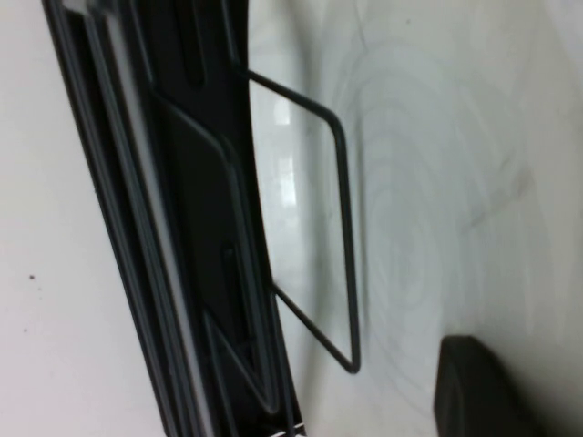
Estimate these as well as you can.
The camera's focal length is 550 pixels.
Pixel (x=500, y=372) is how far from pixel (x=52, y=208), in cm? 19.6 centimetres
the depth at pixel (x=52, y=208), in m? 0.235 metres
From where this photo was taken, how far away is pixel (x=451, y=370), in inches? 4.1 inches
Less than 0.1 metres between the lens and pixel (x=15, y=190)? no
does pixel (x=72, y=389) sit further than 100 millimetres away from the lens yes
